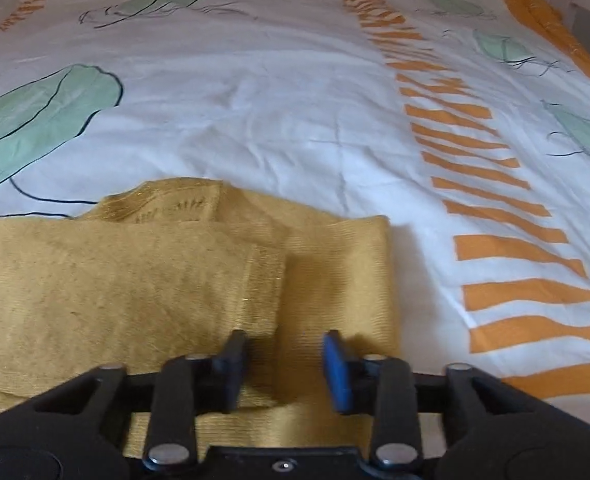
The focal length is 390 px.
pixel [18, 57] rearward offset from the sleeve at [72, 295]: 29.4 cm.
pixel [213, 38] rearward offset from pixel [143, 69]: 6.4 cm.
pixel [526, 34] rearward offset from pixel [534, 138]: 27.6 cm.
